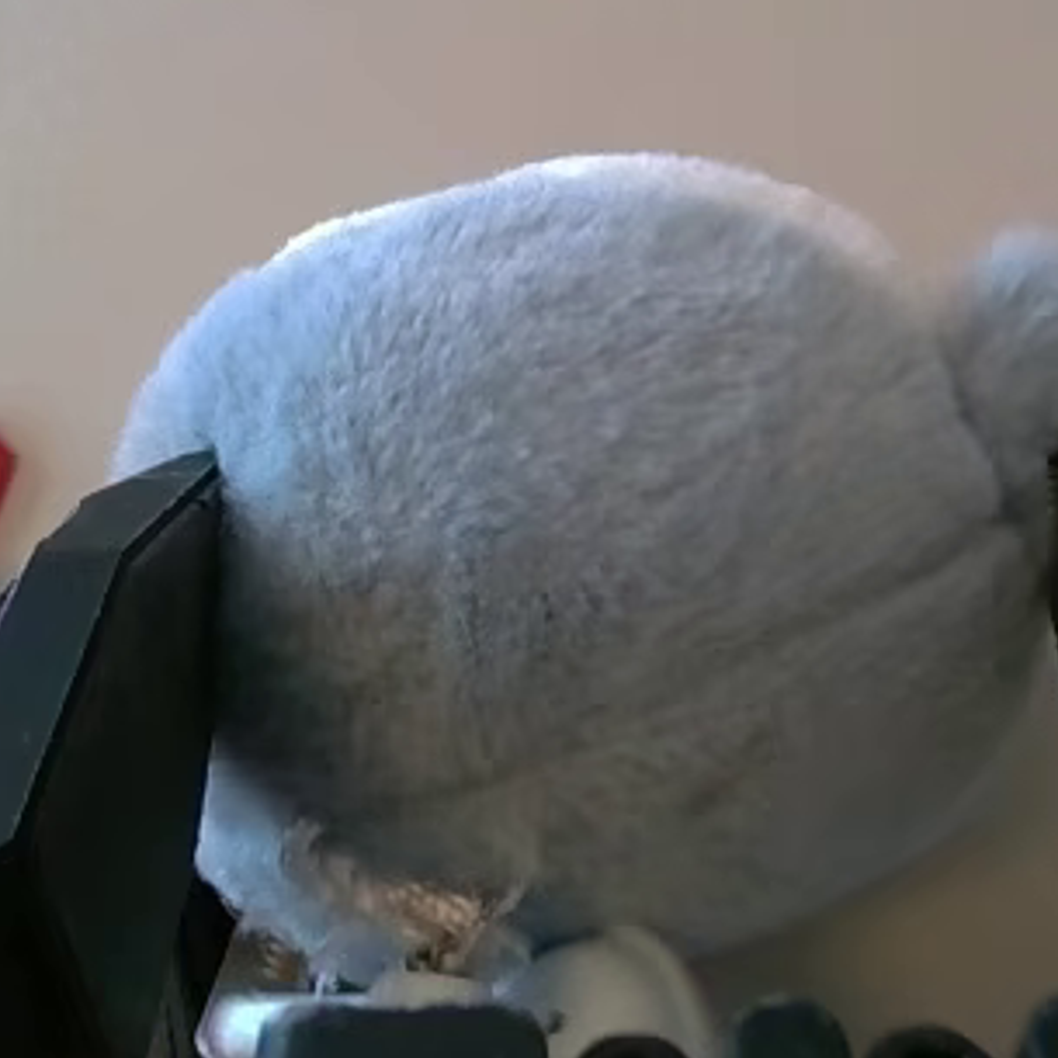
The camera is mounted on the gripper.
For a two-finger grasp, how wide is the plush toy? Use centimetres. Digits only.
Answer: 7.5
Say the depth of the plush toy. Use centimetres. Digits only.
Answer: 11.6
